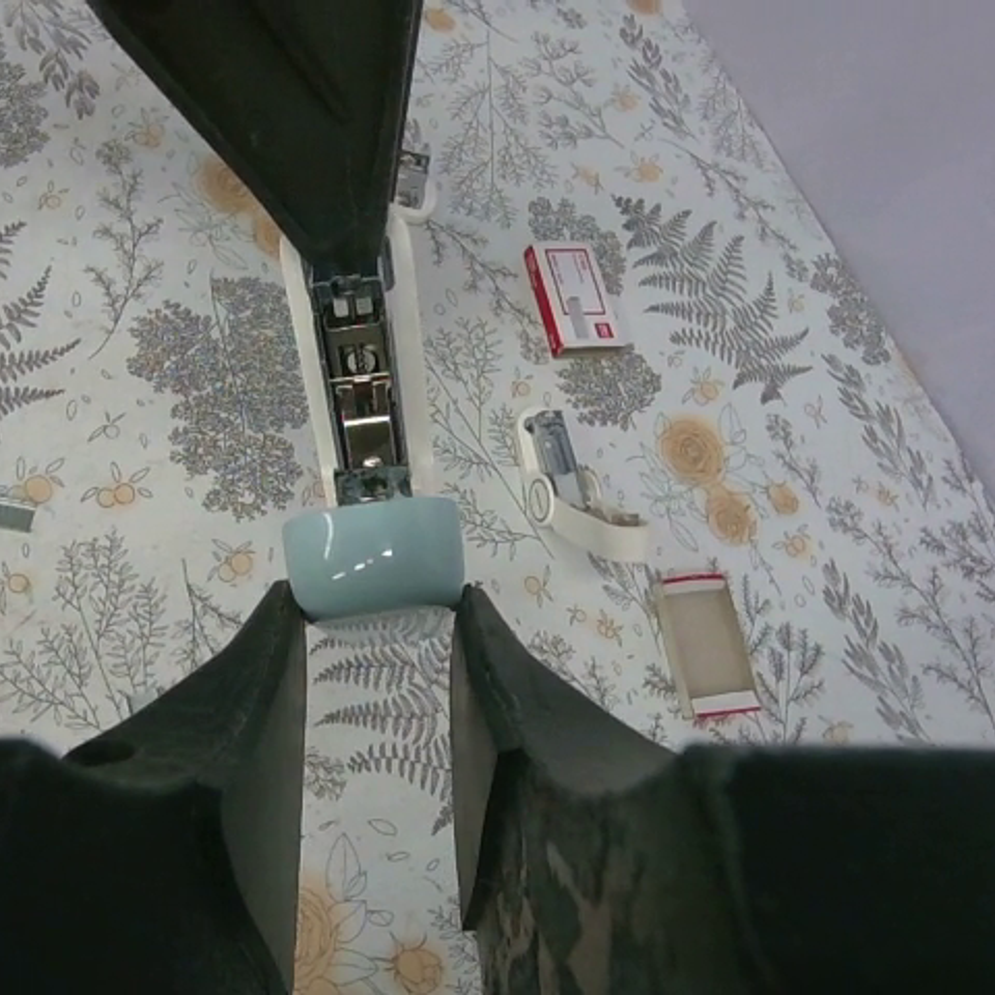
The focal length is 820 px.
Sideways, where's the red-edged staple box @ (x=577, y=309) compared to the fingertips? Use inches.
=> right by 4.1 in
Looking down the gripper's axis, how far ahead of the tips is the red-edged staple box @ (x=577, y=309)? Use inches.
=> around 11.3 in
